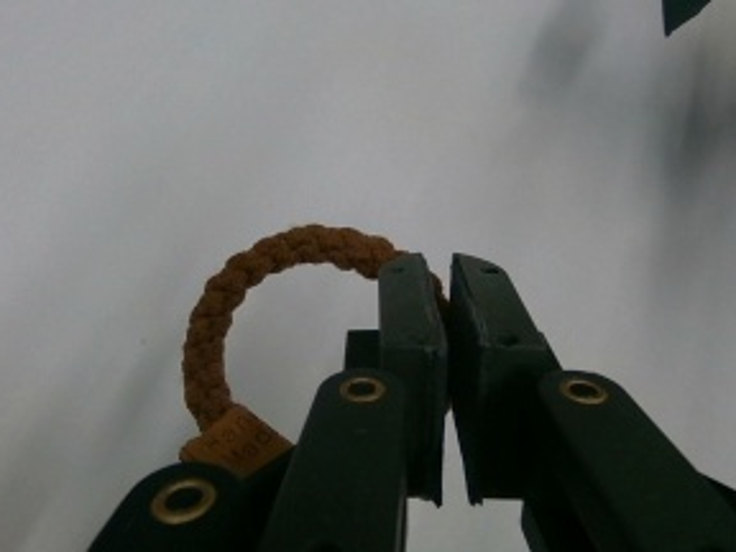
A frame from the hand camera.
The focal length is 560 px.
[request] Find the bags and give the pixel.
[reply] Not found.
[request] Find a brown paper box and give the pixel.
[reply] Not visible.
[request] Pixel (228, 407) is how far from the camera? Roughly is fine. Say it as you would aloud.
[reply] Nine centimetres.
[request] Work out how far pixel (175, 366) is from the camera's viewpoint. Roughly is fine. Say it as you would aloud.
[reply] Eighteen centimetres.
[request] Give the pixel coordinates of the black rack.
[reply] Black rack not found.
